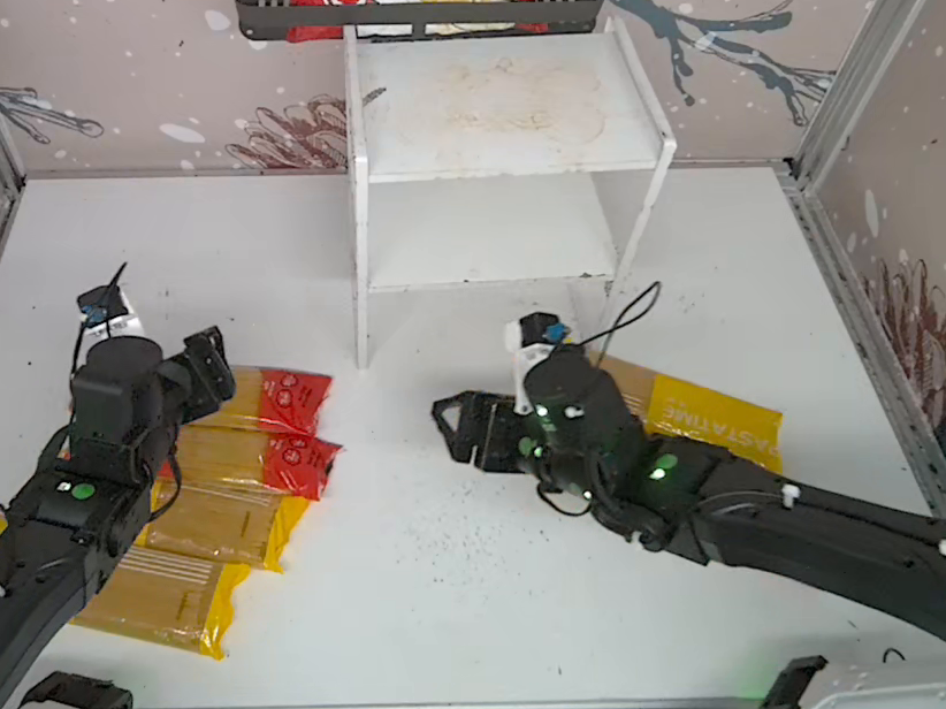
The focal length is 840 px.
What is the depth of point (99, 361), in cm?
63.1
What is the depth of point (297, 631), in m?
0.82
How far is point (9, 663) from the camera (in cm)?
49.3
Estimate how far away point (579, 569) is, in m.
0.87
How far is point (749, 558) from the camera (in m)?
0.57
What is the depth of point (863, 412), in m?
1.00
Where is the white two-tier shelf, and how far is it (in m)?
(526, 164), 0.782 m
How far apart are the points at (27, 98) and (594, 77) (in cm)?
78.6
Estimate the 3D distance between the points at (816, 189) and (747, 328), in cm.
34.5
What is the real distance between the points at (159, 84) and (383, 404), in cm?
53.0
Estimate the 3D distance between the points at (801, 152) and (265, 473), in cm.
92.1
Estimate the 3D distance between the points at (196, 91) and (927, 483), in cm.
103.1
